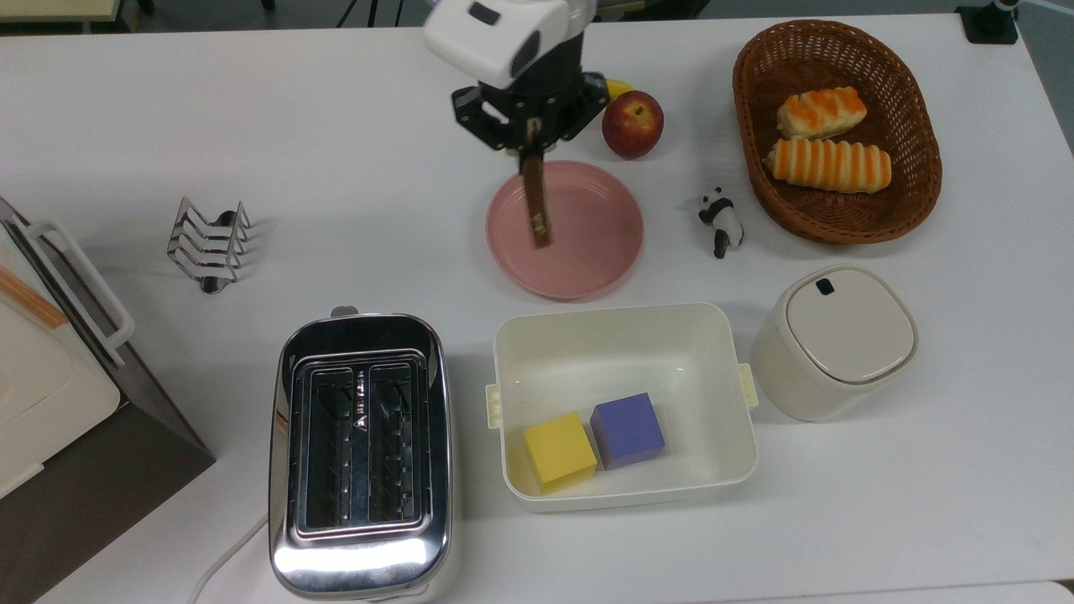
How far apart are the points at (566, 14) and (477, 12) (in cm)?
5.8
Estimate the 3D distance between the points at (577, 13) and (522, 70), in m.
0.061
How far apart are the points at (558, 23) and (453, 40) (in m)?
0.069
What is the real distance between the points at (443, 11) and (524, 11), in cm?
5.2
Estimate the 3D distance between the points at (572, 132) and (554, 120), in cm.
3.0
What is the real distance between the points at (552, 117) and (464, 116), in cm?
7.2
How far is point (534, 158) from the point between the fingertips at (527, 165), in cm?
1.7
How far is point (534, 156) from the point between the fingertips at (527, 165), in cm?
2.5
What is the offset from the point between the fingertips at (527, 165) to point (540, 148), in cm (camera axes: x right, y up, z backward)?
1.2, 0.8, 3.8
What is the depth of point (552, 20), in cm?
47.7
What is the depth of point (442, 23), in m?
0.472
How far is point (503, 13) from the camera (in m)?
0.468
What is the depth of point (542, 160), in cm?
67.0
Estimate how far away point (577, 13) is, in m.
0.490
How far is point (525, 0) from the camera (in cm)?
46.7
